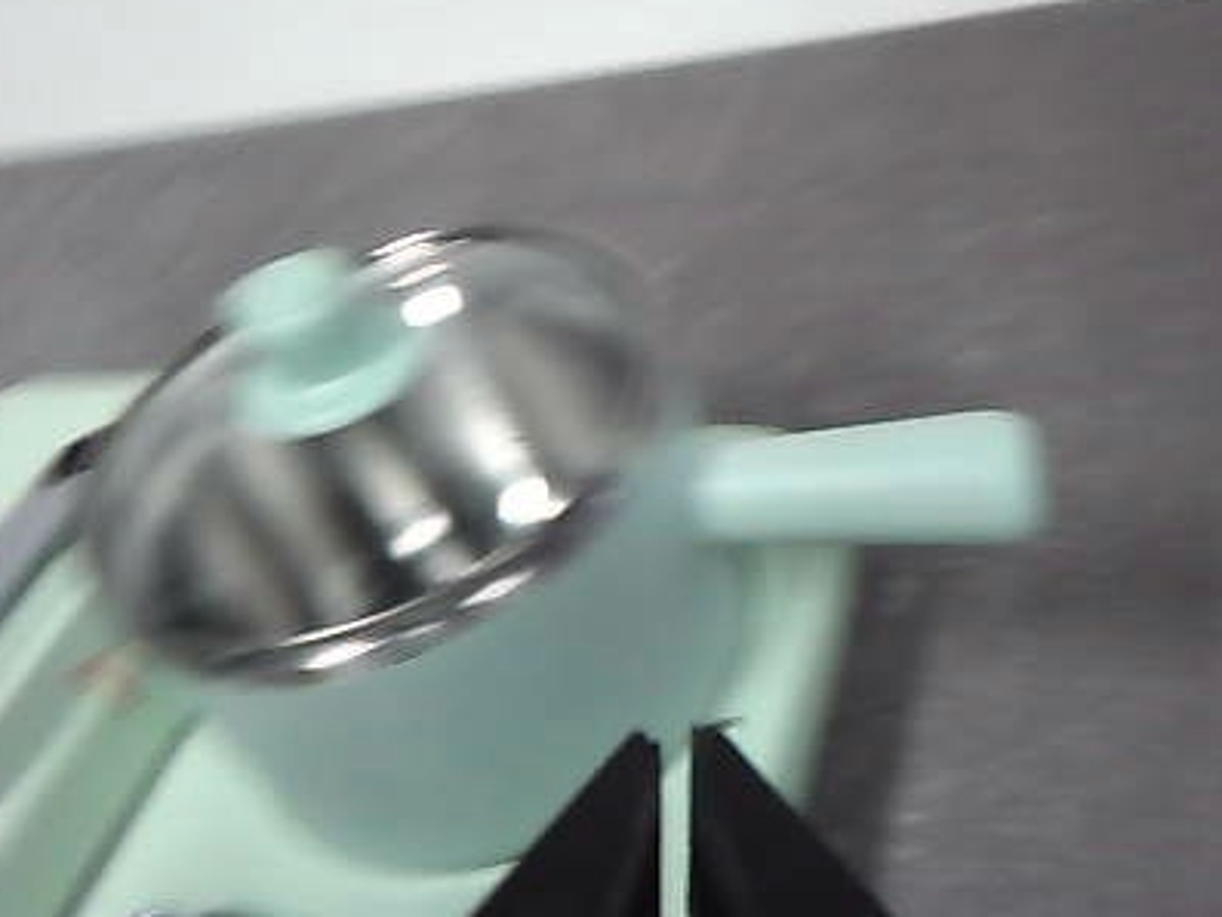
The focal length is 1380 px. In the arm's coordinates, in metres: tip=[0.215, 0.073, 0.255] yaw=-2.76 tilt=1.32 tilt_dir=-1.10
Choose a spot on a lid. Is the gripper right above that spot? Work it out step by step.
Lid: at (401, 426)
Where the gripper would land: below the image
Error right in the image ≈ -0.091 m
Error up in the image ≈ 0.189 m
Image right, in the arm's axes = (cos(yaw), sin(yaw)) = (cos(-2.76), sin(-2.76)) = (-0.928, -0.372)
Image up, in the arm's axes = (-sin(yaw), cos(yaw)) = (0.372, -0.928)
Move = error right × image right + error up × image up = -0.091 × (-0.928, -0.372) + 0.189 × (0.372, -0.928) = (0.155, -0.142) m
Goal = tip + move = (0.215, 0.073) + (0.155, -0.142) = (0.370, -0.069) m
Length of the move = √(0.155² + (-0.142)²) = 0.210 m
Lined up (within 0.02 m)? 0.210 ≥ 0.02, so no
